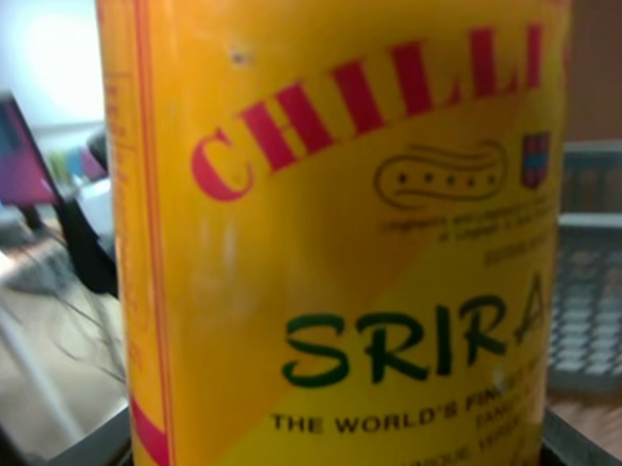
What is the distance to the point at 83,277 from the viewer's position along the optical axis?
48.8 cm

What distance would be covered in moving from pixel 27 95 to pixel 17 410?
6.063 feet

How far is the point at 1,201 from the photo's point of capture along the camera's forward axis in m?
1.473

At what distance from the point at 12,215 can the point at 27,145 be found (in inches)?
15.06

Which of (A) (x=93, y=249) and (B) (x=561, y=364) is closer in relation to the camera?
(A) (x=93, y=249)

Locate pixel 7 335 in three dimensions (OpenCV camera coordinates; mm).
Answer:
(-963, 328, 1402)

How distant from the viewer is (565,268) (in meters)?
0.473

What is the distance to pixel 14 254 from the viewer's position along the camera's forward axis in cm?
138.9

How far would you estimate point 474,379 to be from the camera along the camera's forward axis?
0.056 m

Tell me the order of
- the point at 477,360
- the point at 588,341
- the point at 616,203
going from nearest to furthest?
the point at 477,360 < the point at 588,341 < the point at 616,203

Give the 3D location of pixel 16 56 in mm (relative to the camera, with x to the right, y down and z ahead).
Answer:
(-1725, -1041, 2578)

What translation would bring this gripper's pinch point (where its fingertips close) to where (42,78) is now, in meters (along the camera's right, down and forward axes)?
(-1.642, -0.981, 2.573)

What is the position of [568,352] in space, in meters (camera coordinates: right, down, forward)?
(0.338, 0.158, 0.526)

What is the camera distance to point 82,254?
0.478 metres

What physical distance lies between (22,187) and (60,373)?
112.7 centimetres

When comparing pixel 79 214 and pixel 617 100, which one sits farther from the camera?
pixel 617 100

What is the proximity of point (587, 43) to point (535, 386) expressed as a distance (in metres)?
0.898

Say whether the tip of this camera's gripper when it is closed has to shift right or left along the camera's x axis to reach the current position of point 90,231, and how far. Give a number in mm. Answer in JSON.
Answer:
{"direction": "left", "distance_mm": 243}

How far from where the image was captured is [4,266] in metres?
1.317

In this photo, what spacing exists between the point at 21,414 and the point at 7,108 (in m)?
1.316

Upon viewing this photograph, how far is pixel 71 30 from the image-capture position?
262.7 cm

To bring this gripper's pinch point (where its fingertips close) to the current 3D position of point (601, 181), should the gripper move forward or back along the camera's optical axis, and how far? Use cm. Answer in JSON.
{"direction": "forward", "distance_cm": 54.1}

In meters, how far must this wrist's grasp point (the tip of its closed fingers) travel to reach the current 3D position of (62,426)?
1.988

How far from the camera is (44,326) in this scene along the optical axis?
98.74 inches

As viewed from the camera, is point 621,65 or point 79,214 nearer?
point 79,214

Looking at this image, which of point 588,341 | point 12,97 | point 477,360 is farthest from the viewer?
point 12,97

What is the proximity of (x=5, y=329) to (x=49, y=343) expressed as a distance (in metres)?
1.098
